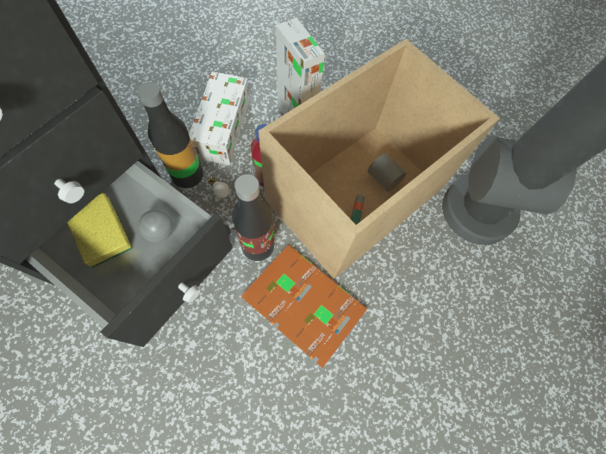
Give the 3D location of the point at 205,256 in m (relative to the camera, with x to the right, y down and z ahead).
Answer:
(-0.151, 0.046, 0.598)

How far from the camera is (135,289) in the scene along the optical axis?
25.46 inches

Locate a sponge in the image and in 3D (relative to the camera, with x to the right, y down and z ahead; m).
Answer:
(99, 232), at (-0.342, 0.009, 0.653)

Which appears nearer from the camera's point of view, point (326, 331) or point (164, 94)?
point (326, 331)

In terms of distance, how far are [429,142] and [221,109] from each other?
1.311 feet

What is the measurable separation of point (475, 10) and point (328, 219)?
0.825 metres

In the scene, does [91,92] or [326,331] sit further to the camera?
[326,331]

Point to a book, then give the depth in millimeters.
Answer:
(304, 305), 649 millimeters

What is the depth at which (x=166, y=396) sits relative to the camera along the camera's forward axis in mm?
597

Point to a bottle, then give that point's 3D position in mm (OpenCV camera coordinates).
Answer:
[253,220], at (-70, -10, 538)

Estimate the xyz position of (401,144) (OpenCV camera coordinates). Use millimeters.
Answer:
(202, -170, 771)

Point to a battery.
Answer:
(358, 208)

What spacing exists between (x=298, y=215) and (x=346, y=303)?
175mm

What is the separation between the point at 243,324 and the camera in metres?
0.643

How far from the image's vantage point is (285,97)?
75.1 cm

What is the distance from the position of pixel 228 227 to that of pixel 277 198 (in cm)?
11.4

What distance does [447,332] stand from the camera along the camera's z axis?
2.141 feet

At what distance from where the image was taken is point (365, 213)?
72.9 centimetres

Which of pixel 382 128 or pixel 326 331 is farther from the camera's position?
pixel 382 128

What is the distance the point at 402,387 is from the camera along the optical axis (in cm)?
61.6

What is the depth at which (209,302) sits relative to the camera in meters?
0.654
